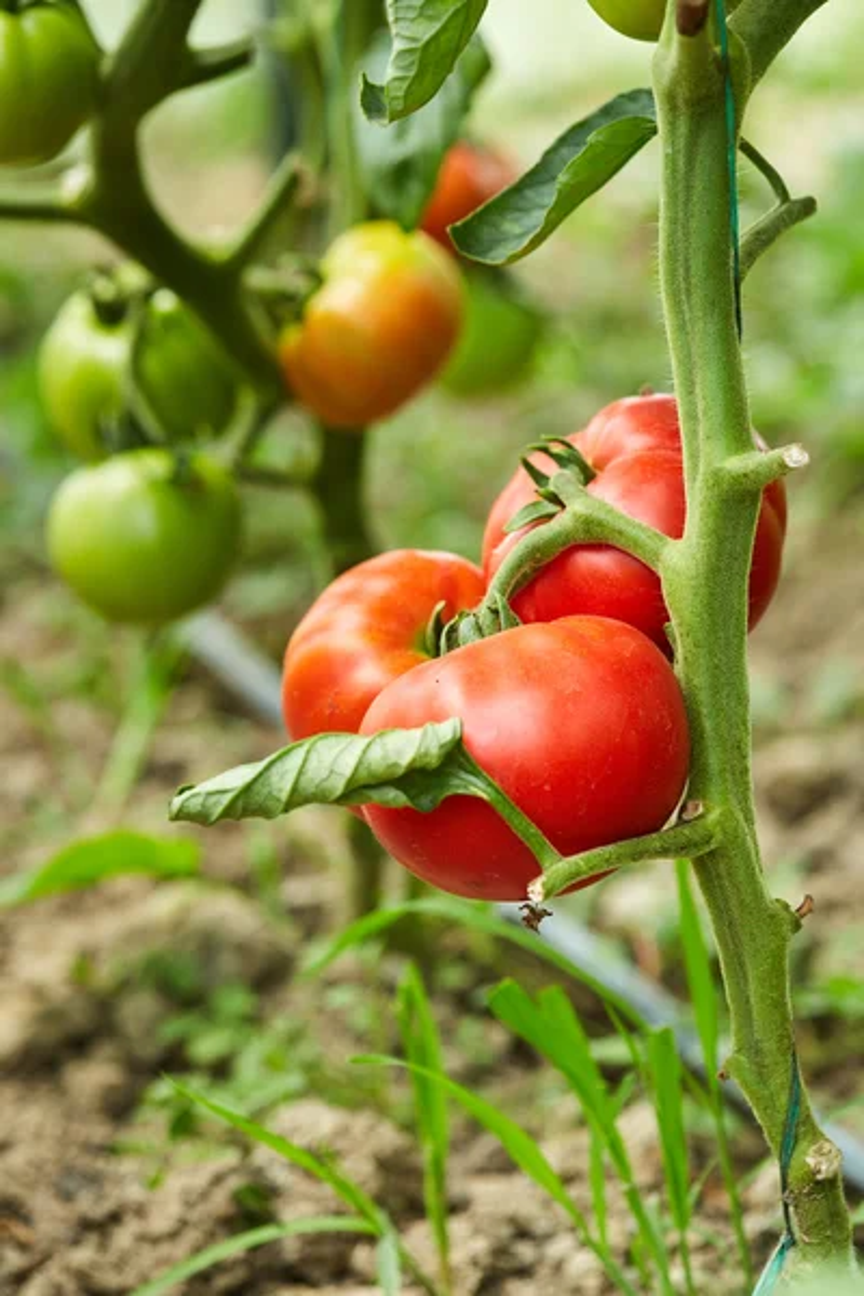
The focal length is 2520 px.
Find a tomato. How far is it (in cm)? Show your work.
Position in the image: (538, 750)
Endpoints: (383, 841), (672, 672)
Size in pixels = sqrt((672 - 383)^2 + (841 - 672)^2) = 335 px
Actual size: about 7.8 cm
Distance = focal length * actual size / size in pixels = 2520 * 7.8 / 335 = 58.7 cm
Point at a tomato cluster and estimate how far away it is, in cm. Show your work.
Position in the image: (525, 677)
Endpoints: (374, 828), (772, 487)
Size in pixels = sqrt((772 - 374)^2 + (828 - 487)^2) = 524 px
Actual size: about 12.4 cm
Distance = focal length * actual size / size in pixels = 2520 * 12.4 / 524 = 59.6 cm
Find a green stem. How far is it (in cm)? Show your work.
Position in the image: (724, 623)
Endpoints: (672, 27), (793, 1262)
Size in pixels = sqrt((793 - 672)^2 + (1262 - 27)^2) = 1241 px
Actual size: about 29.4 cm
Distance = focal length * actual size / size in pixels = 2520 * 29.4 / 1241 = 59.7 cm
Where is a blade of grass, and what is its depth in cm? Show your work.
Position in the image: (707, 1042)
Endpoints: (681, 860), (750, 1288)
Size in pixels = sqrt((750 - 681)^2 + (1288 - 860)^2) = 434 px
Actual size: about 12.7 cm
Distance = focal length * actual size / size in pixels = 2520 * 12.7 / 434 = 73.7 cm
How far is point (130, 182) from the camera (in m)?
0.838
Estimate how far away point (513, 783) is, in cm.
58.1
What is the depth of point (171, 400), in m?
0.961
